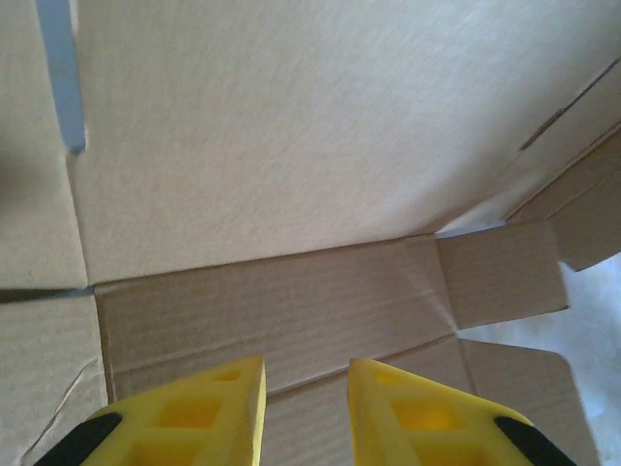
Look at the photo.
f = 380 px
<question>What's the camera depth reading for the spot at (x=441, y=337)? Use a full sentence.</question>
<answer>From the viewpoint of this photo, the spot at (x=441, y=337) is 18.7 centimetres away.</answer>
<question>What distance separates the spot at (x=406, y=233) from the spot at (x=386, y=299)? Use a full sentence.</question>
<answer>In the real scene, the spot at (x=406, y=233) and the spot at (x=386, y=299) are separated by 3.7 centimetres, point to point.</answer>
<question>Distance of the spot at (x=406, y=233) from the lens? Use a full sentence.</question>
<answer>In this image, the depth of the spot at (x=406, y=233) is roughly 19.3 centimetres.</answer>
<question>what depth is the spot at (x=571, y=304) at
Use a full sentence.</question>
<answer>The spot at (x=571, y=304) appears at a camera distance of 25.3 centimetres.</answer>
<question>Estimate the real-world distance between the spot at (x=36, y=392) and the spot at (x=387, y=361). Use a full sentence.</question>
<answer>The actual distance between the spot at (x=36, y=392) and the spot at (x=387, y=361) is close to 12.7 centimetres.</answer>
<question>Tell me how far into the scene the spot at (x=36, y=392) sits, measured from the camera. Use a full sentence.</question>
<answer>The camera's distance to the spot at (x=36, y=392) comes out to 10.5 centimetres.</answer>
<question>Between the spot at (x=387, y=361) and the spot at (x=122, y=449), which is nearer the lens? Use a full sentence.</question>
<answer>Checking the spot at (x=122, y=449) against the spot at (x=387, y=361), the one with less depth is the spot at (x=122, y=449).</answer>
